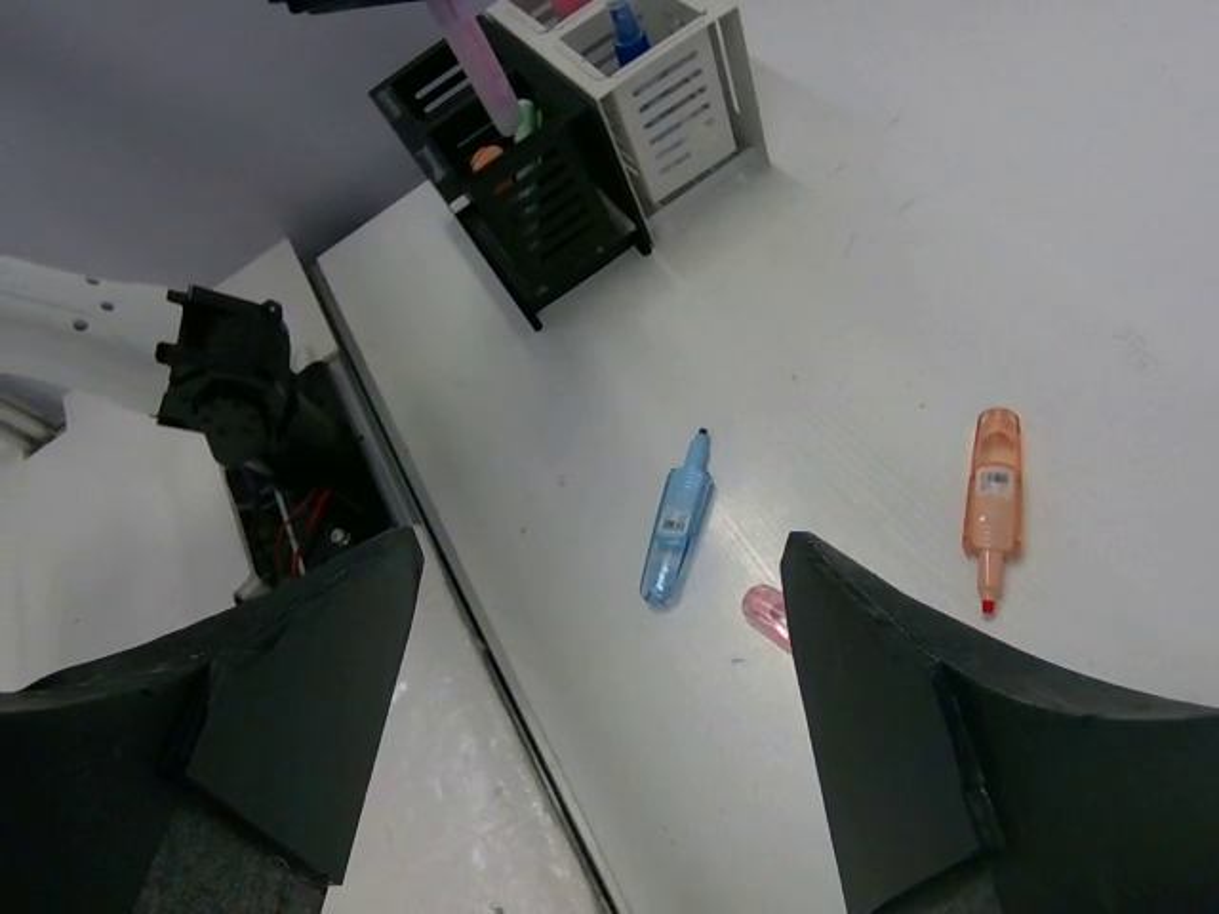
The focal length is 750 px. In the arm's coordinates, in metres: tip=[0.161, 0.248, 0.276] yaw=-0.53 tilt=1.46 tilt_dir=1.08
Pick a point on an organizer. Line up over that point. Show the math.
Organizer: pixel (553, 210)
Going straight down, the gripper lands at: (799, 777)
Offset right in the image ≈ -0.112 m
Offset up in the image ≈ 0.354 m
Image right, in the arm's axes = (cos(yaw), sin(yaw)) = (cos(-0.53), sin(-0.53)) = (0.863, -0.506)
Image up, in the arm's axes = (-sin(yaw), cos(yaw)) = (0.506, 0.863)
Move = offset right × image right + offset up × image up = -0.112 × (0.863, -0.506) + 0.354 × (0.506, 0.863) = (0.082, 0.362) m
Goal = tip + move = (0.161, 0.248) + (0.082, 0.362) = (0.243, 0.610) m
Distance to move = √(0.082² + 0.362²) = 0.371 m
Lined up before moving (within 0.02 m)? 0.371 ≥ 0.02, so no
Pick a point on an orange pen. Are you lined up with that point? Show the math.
Orange pen: pixel (993, 537)
Going straight down, the gripper lands at: (799, 777)
Offset right in the image ≈ 0.110 m
Offset up in the image ≈ 0.101 m
Image right, in the arm's axes = (cos(yaw), sin(yaw)) = (cos(-0.53), sin(-0.53)) = (0.863, -0.506)
Image up, in the arm's axes = (-sin(yaw), cos(yaw)) = (0.506, 0.863)
Move = offset right × image right + offset up × image up = 0.110 × (0.863, -0.506) + 0.101 × (0.506, 0.863) = (0.146, 0.032) m
Goal = tip + move = (0.161, 0.248) + (0.146, 0.032) = (0.307, 0.280) m
Distance to move = √(0.146² + 0.032²) = 0.149 m
Lined up (within 0.02 m)? 0.149 ≥ 0.02, so no
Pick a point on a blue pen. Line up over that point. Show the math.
Blue pen: pixel (688, 486)
Going straight down, the gripper lands at: (799, 777)
Offset right in the image ≈ -0.043 m
Offset up in the image ≈ 0.159 m
Image right, in the arm's axes = (cos(yaw), sin(yaw)) = (cos(-0.53), sin(-0.53)) = (0.863, -0.506)
Image up, in the arm's axes = (-sin(yaw), cos(yaw)) = (0.506, 0.863)
Move = offset right × image right + offset up × image up = -0.043 × (0.863, -0.506) + 0.159 × (0.506, 0.863) = (0.043, 0.159) m
Goal = tip + move = (0.161, 0.248) + (0.043, 0.159) = (0.204, 0.407) m
Distance to move = √(0.043² + 0.159²) = 0.165 m
Lined up before moving (within 0.02 m)? 0.165 ≥ 0.02, so no
